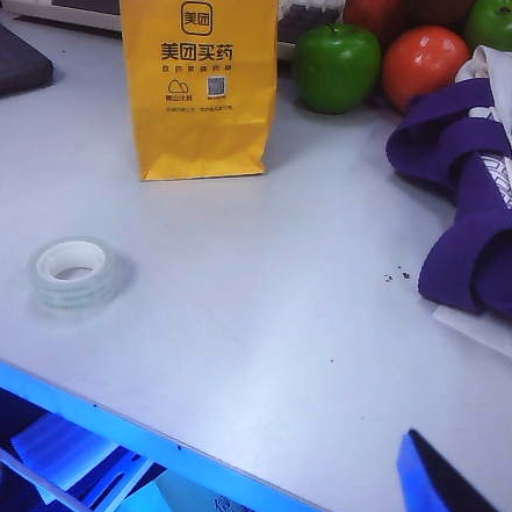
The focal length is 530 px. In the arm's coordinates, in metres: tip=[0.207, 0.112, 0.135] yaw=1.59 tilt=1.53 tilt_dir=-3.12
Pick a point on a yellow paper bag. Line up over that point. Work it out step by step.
Yellow paper bag: at (199, 62)
Where the gripper would land: below the image
Offset right in the image ≈ -0.030 m
Offset up in the image ≈ 0.287 m
Image right, in the arm's axes = (cos(yaw), sin(yaw)) = (cos(1.59), sin(1.59)) = (-0.019, 1.000)
Image up, in the arm's axes = (-sin(yaw), cos(yaw)) = (-1.000, -0.019)
Move = offset right × image right + offset up × image up = -0.030 × (-0.019, 1.000) + 0.287 × (-1.000, -0.019) = (-0.286, -0.035) m
Target = tip + move = (0.207, 0.112) + (-0.286, -0.035) = (-0.079, 0.077) m
Length of the move = √((-0.286)² + (-0.035)²) = 0.288 m
Lined up before the move (within 0.02 m)? 0.288 ≥ 0.02, so no
